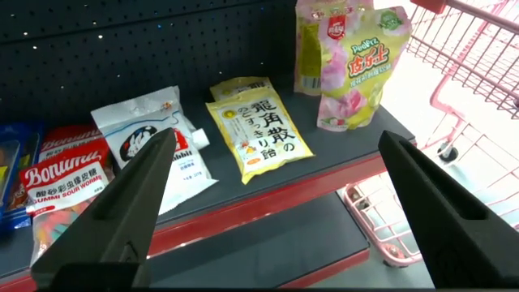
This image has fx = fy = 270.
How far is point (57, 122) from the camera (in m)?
0.504
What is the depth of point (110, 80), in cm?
48.8
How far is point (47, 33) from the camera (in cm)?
40.4
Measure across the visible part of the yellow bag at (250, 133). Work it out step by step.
Real span: about 12.7 cm
Opposite edges: (227, 144), (289, 115)
Apparent span = sqrt((289 - 227)^2 + (144 - 115)^2) = 68 px
